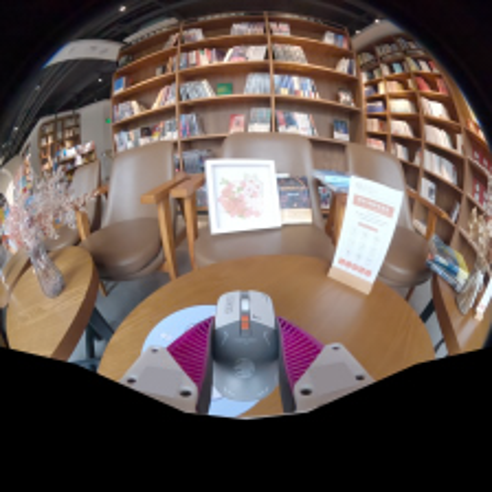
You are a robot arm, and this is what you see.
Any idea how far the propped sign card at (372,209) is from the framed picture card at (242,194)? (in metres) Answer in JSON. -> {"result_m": 0.542}
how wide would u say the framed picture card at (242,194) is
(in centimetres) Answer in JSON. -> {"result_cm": 27.8}
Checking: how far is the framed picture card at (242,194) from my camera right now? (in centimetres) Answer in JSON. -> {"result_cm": 74.9}
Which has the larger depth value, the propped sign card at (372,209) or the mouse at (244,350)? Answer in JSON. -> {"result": "propped sign card"}
